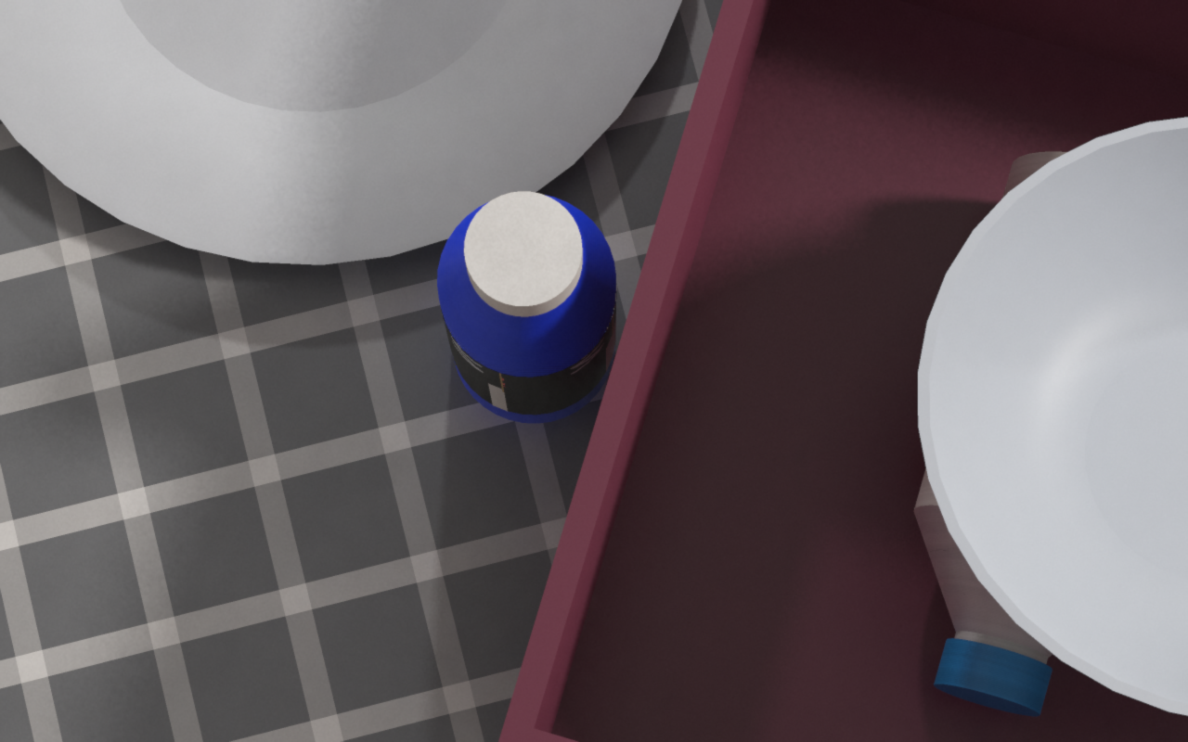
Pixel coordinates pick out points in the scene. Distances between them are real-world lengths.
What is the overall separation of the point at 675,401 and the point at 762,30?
0.115 metres

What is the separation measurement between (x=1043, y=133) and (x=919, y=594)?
0.142 m

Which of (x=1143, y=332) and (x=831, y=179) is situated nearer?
(x=1143, y=332)

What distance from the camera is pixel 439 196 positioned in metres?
0.926

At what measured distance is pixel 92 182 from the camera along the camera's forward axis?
0.925 m

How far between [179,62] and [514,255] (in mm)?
179

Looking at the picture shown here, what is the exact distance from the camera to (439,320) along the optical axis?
0.933 meters

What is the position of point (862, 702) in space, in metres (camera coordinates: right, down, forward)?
(0.076, 0.094, 0.909)

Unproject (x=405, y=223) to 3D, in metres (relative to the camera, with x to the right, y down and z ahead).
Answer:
(-0.055, -0.043, 0.923)

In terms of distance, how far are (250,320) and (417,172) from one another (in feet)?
0.214

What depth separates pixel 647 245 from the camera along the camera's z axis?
937 millimetres

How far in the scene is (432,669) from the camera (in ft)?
2.998

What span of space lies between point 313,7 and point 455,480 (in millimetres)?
148

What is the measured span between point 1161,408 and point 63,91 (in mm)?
330

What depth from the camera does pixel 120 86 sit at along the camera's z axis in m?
0.936

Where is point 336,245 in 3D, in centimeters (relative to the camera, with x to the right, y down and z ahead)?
(-7.4, -3.6, 92.2)

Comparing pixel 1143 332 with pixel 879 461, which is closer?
pixel 1143 332

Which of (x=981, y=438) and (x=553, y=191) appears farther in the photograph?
(x=553, y=191)

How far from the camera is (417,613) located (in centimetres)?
91.7

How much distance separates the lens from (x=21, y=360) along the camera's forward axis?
0.931 meters

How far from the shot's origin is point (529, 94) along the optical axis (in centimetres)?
93.4
